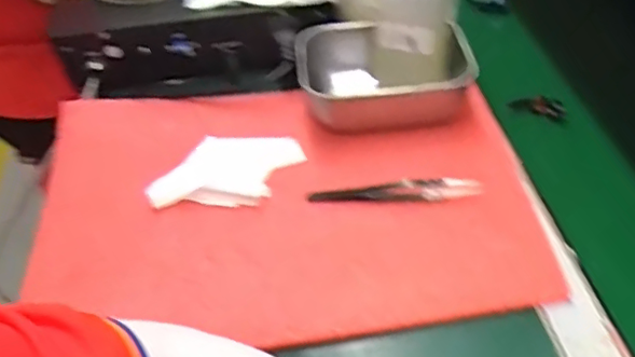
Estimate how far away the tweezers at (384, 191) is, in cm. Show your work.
Edge pixels: (307, 194), (482, 187)
Actual size across the line of sight: about 12.7 cm
Size in pixels = sqrt((482 - 307)^2 + (194 - 187)^2) = 175 px
Focal length: about 620 px
Distance = focal length * actual size / size in pixels = 620 * 12.7 / 175 = 45.0 cm
